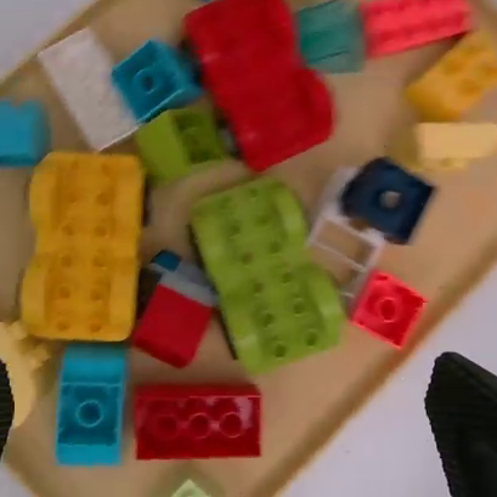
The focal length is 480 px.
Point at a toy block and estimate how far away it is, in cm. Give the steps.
Position in the image: (198, 422)
Edge pixels: (133, 422), (260, 422)
Size in the image = 260 - 133 = 127 px
True size ≈ 6.7 cm
Distance from the camera = focal length * true size / size in the image = 480 * 6.7 / 127 = 25.3 cm
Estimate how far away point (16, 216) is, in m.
0.268
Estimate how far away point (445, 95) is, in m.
0.273
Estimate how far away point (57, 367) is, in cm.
26.1
